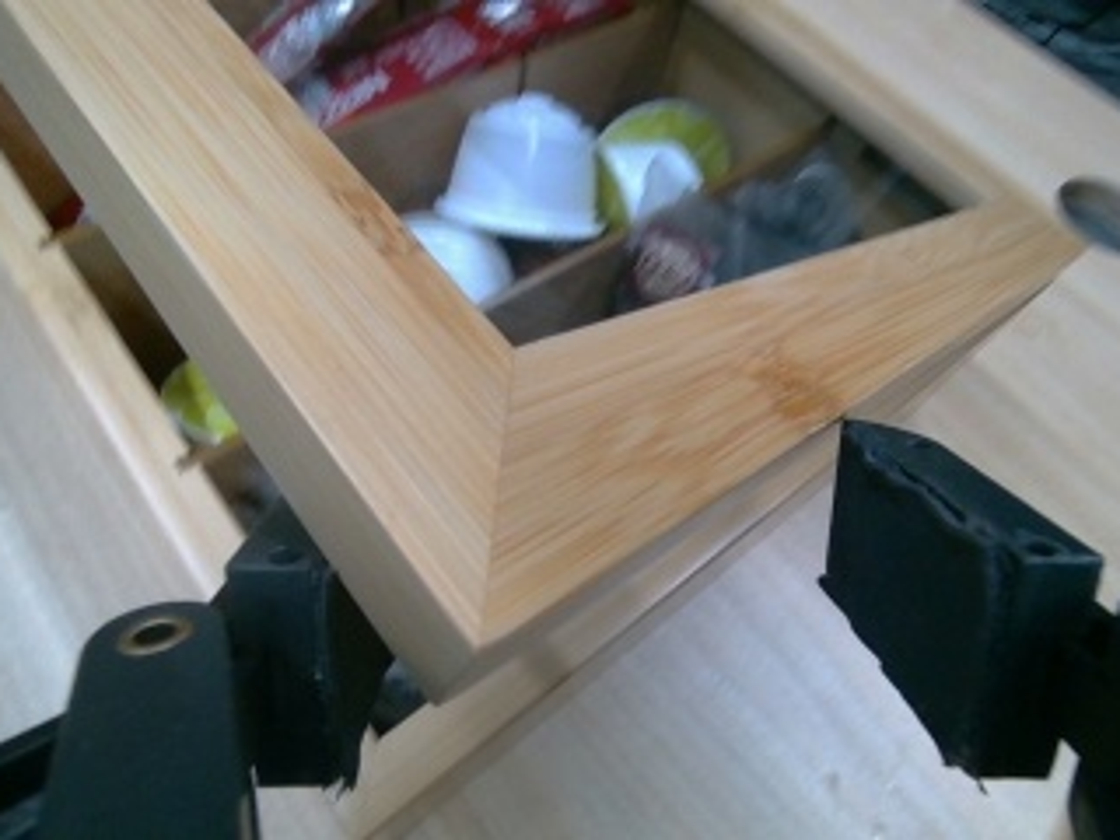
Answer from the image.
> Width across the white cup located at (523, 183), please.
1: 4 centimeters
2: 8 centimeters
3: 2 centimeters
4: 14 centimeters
1: 4 centimeters
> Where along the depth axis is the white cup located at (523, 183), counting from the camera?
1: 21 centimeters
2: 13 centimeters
1: 21 centimeters
